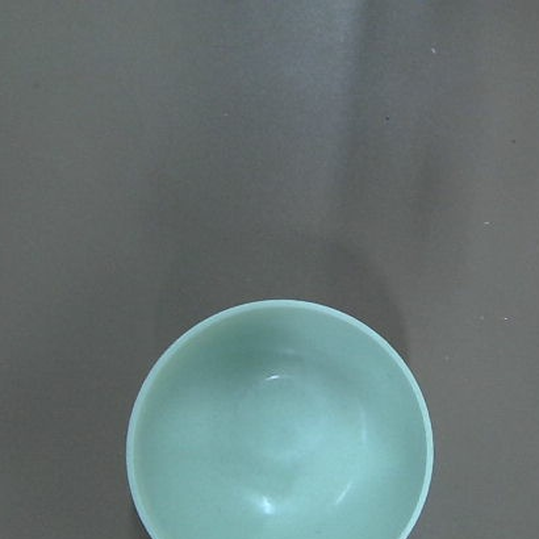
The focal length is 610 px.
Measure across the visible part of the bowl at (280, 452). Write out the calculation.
Physical size ~ 13.4 cm
Opposite edges: (126, 452), (431, 452)
Size in the image = 431 - 126 = 305 px
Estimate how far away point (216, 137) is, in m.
0.32
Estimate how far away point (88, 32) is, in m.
0.32
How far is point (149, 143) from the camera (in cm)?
31.9
